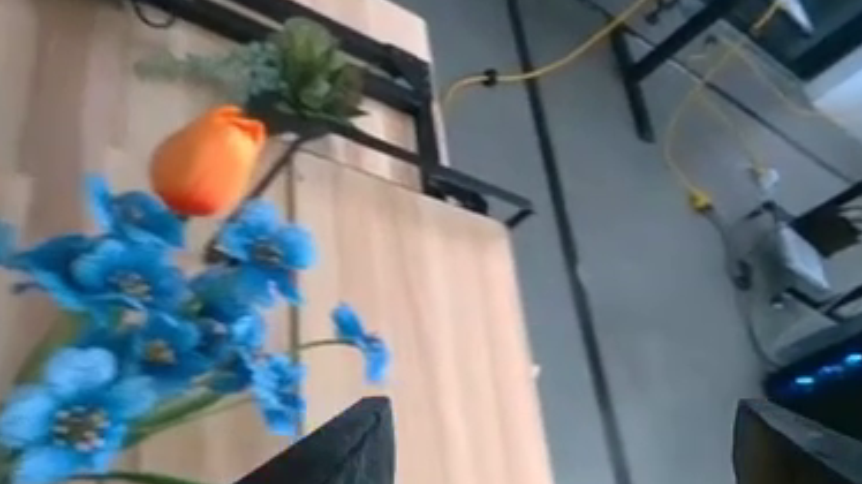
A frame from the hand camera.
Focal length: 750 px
| the tulip seen at (206, 155) lateral position vs fingertips (millimetres; count right as positive) | -120 |
| approach-axis distance from the jaw tips to the tulip seen at (206, 155) (millimetres) | 174 |
